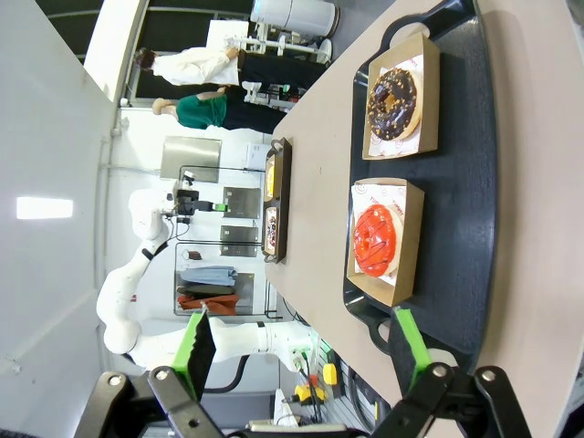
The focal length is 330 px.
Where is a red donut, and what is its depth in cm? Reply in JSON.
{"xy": [376, 239], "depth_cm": 39.7}
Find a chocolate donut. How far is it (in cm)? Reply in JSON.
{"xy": [394, 101], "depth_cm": 36.4}
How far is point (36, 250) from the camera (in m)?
2.22
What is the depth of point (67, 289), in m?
2.86
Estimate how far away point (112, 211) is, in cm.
413.4
